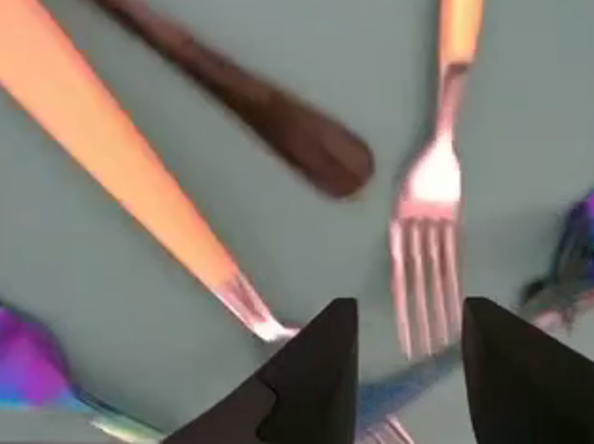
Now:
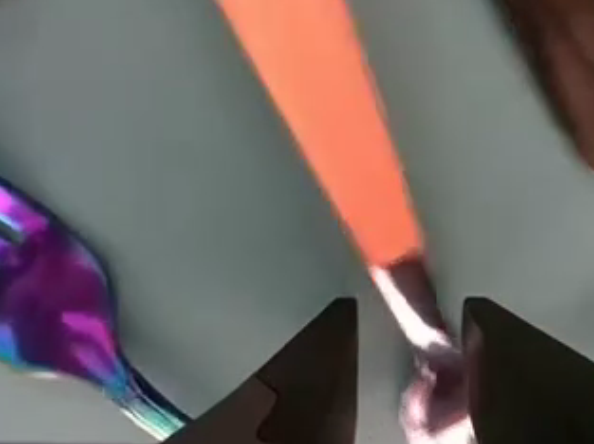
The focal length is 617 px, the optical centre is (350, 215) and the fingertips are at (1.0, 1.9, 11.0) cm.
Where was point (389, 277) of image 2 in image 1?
[227, 294]
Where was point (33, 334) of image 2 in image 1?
[15, 387]
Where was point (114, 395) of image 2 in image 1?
[83, 414]
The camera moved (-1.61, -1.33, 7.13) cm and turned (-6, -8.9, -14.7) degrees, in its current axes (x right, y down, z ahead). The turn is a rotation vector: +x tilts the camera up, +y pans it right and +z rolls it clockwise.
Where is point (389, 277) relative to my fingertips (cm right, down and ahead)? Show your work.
Same point in image 1: (227, 294)
Lens distortion: small
Corrected for the turn = (227, 294) rotated by (6, 8.9, 14.7) degrees = (317, 208)
Shift in x = 317 − 389 = -72 px
Pixels from centre = 317 − 350 = -33 px
Depth = (focal length × move right − pixels from centre × move ahead) ÷ shift = (617 × (-1.61) − (-33) × 7.13) ÷ (-72) = (-993.37 − (-235.29)) ÷ (-72) = -758.08 ÷ (-72) = 10.5 cm
Right of the camera = (x − centre x) × depth ÷ focal length = (389 − 350) × 10.5 ÷ 617 = 0.7 cm
Down from the camera = (y − centre y) × depth ÷ focal length = (277 − 215) × 10.5 ÷ 617 = 1.1 cm
From the fingertips = (right, down, depth) − fingertips = (0.7, 1.1, 10.5) − (1.0, 1.9, 11.0) = (-0.3, -0.8, -0.5) cm
Between the fingers? yes
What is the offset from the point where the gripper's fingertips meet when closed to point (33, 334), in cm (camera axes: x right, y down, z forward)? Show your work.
Same point in image 1: (15, 387)
Lens distortion: small
Corrected for the turn = (15, 387) rotated by (6, 8.9, 14.7) degrees = (112, 240)
Shift in y = 240 − 334 = -94 px
Pixels from centre = 240 − 215 = 25 px
Depth = (focal length × move down − pixels from centre × move ahead) ÷ shift = (617 × (-1.33) − 25 × 7.13) ÷ (-94) = (-820.61 − 178.25) ÷ (-94) = -998.86 ÷ (-94) = 10.6 cm
Right of the camera = (x − centre x) × depth ÷ focal length = (33 − 350) × 10.6 ÷ 617 = -5.4 cm
Down from the camera = (y − centre y) × depth ÷ focal length = (334 − 215) × 10.6 ÷ 617 = 2.0 cm
From the fingertips = (right, down, depth) − fingertips = (-5.4, 2.0, 10.6) − (1.0, 1.9, 11.0) = (-6.4, 0.1, -0.4) cm
Between the fingers? no
